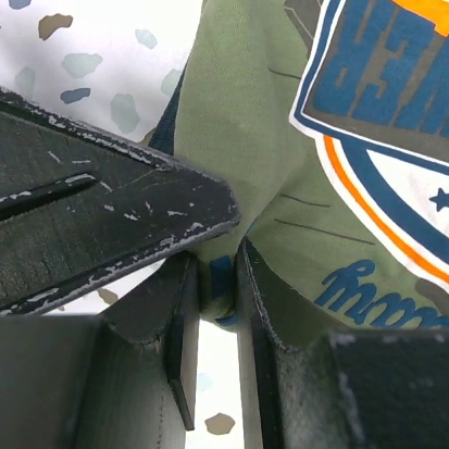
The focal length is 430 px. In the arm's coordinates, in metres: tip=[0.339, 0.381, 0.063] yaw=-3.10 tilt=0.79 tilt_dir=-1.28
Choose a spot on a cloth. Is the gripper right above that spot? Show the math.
Cloth: pixel (371, 90)
Where the gripper would land: (237, 229)
Offset right in the image ~ 0.051 m
Offset up in the image ~ 0.056 m
Image right, in the arm's axes = (cos(yaw), sin(yaw)) = (cos(-3.10), sin(-3.10)) = (-0.999, -0.042)
Image up, in the arm's axes = (-sin(yaw), cos(yaw)) = (0.042, -0.999)
Move = offset right * image right + offset up * image up = 0.051 * (-0.999, -0.042) + 0.056 * (0.042, -0.999) = (-0.049, -0.058) m
Goal = tip + move = (0.339, 0.381) + (-0.049, -0.058) = (0.290, 0.323) m
Length of the move = sqrt((-0.049)**2 + (-0.058)**2) = 0.076 m
Lined up (within 0.02 m)? 0.076 >= 0.02, so no
